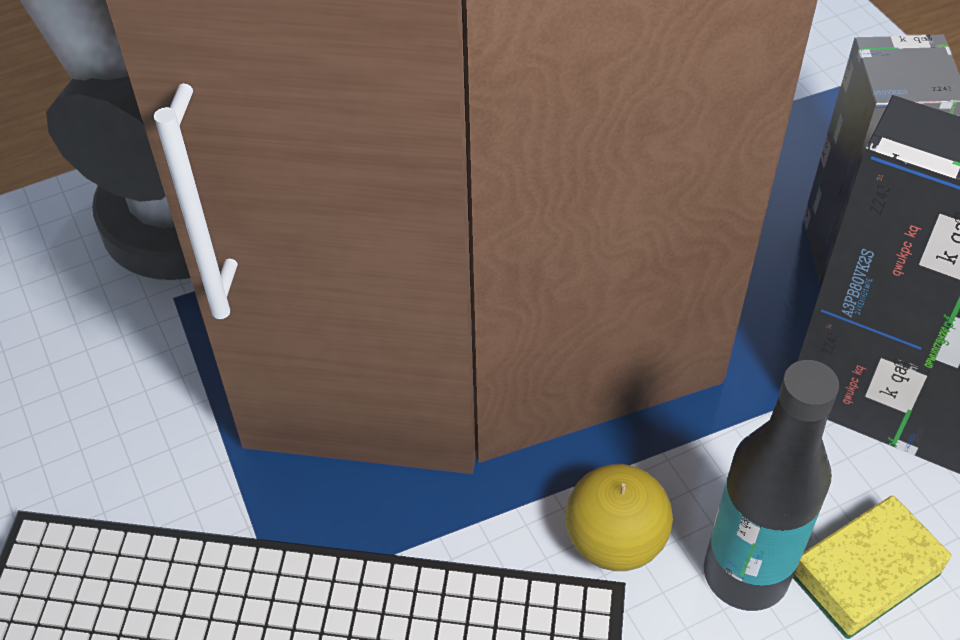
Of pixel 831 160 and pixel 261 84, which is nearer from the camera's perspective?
pixel 261 84

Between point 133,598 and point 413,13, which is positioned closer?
point 413,13

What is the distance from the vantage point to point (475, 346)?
0.822m

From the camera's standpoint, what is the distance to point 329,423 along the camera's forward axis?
2.951 ft

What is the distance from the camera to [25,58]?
2.362m

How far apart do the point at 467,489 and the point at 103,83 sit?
39.5 centimetres

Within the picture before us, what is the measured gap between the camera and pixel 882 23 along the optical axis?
1235mm

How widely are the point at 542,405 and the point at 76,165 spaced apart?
1.332 feet

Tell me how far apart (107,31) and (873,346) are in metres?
0.578

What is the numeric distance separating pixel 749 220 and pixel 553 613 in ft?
0.957

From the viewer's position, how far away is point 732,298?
889 millimetres

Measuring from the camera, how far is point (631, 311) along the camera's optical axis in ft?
2.808

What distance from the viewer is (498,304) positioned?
0.796 m

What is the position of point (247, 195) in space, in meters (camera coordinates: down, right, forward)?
(-0.070, -0.132, 0.717)

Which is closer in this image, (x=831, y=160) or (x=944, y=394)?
(x=944, y=394)

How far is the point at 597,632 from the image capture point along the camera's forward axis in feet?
2.748

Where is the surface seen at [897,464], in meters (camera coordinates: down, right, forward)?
(0.106, 0.307, 0.932)
